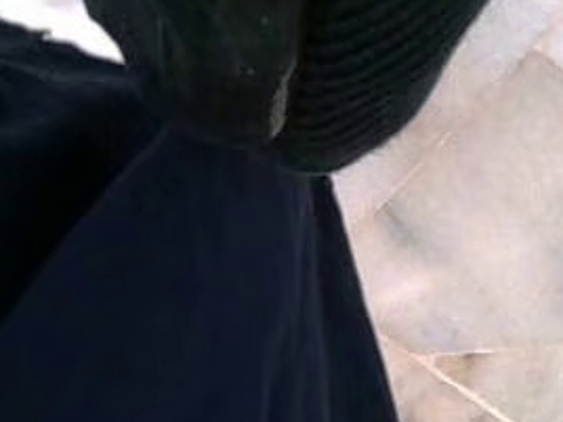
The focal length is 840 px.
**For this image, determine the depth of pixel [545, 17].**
0.719 metres.

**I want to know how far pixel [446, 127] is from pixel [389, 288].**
0.170 metres.

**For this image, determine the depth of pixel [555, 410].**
0.896 metres.

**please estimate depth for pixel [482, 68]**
0.734 metres.

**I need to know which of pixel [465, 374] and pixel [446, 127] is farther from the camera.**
Pixel [465, 374].

